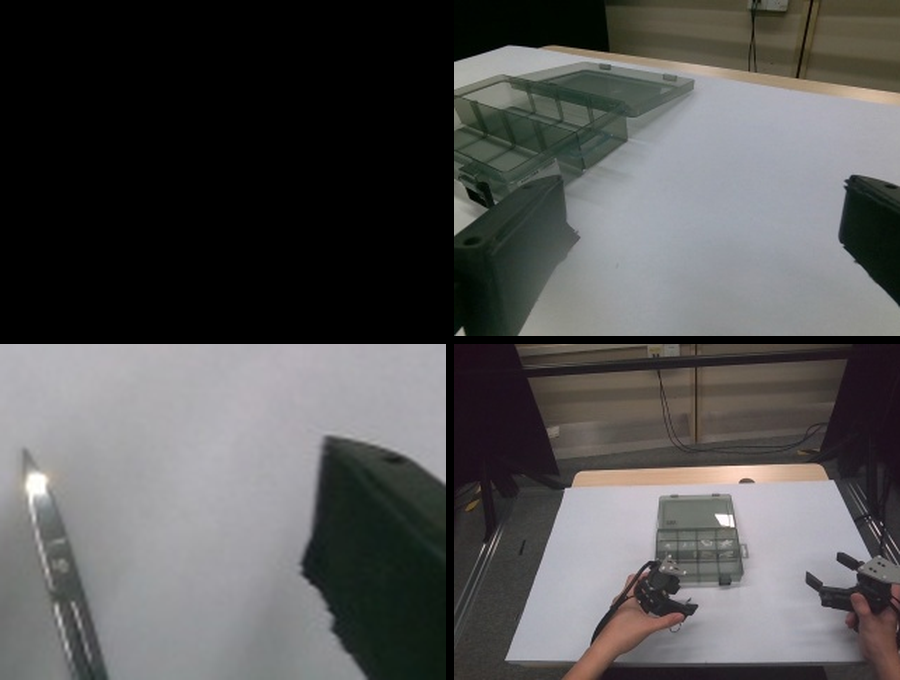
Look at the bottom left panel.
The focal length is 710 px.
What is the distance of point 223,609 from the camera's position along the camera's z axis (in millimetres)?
150

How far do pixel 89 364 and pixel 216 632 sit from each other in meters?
0.06

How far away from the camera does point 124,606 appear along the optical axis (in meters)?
0.14

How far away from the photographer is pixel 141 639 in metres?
0.14

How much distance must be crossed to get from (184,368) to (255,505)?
0.113 feet

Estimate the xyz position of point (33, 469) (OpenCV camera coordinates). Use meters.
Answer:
(-0.039, -0.009, 0.142)

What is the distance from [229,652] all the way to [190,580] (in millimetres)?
16

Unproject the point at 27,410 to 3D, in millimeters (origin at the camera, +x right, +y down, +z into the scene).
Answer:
(-41, -21, 145)

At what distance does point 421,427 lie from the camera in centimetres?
17.9

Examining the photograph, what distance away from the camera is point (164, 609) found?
0.479 ft

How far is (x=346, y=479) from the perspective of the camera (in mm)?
95

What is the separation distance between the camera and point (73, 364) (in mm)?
152

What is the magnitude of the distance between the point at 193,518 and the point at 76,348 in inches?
1.79

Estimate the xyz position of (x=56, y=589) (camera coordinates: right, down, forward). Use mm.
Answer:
(-33, 16, 138)

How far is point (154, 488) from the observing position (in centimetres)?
15.1

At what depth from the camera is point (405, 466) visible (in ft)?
0.31
